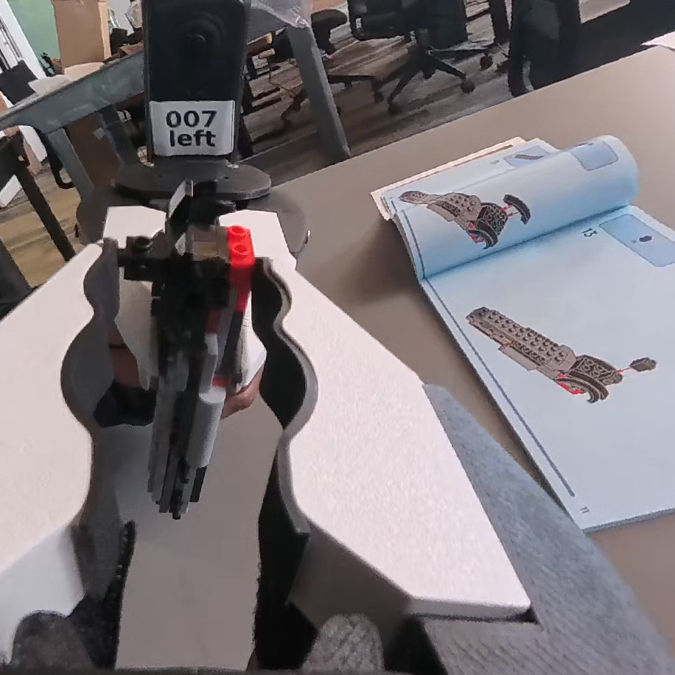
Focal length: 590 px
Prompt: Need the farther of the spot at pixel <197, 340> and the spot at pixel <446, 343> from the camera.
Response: spot at pixel <446, 343>

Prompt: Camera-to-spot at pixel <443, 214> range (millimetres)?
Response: 387

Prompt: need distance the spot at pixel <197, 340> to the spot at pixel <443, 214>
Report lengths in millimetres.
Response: 267

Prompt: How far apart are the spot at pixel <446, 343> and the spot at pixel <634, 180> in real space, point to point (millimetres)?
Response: 142

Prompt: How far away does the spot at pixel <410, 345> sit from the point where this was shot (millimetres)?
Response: 354

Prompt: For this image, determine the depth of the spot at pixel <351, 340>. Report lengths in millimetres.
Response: 108

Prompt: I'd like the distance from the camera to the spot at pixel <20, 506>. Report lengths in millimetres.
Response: 66

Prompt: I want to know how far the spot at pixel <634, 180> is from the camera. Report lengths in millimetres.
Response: 377

